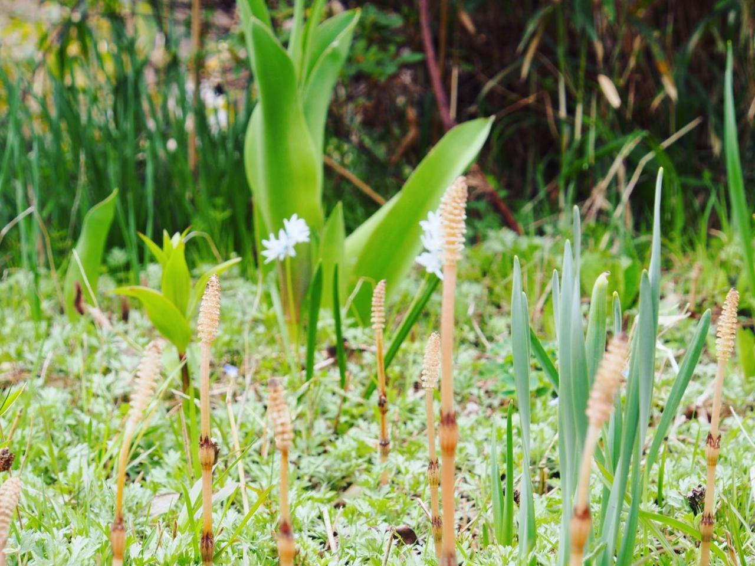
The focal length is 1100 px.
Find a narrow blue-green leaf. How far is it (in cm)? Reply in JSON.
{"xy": [522, 406], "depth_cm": 45.6}
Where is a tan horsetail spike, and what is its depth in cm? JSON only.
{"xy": [446, 358], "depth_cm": 38.6}
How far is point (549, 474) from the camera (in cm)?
64.3
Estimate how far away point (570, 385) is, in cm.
43.6
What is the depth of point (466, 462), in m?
0.642
